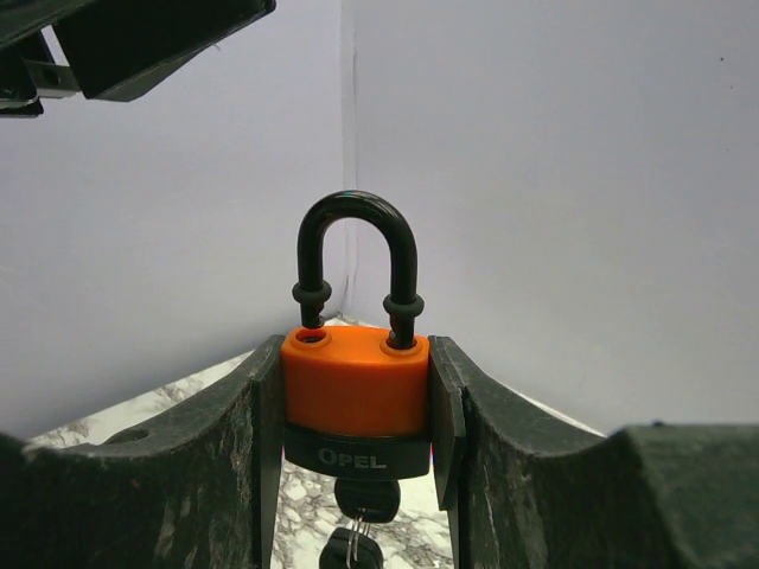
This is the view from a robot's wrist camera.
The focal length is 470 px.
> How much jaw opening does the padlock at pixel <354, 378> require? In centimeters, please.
3.7 cm
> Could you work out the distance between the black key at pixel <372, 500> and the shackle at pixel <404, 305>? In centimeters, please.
6.8 cm
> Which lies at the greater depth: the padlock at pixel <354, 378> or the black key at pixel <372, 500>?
the black key
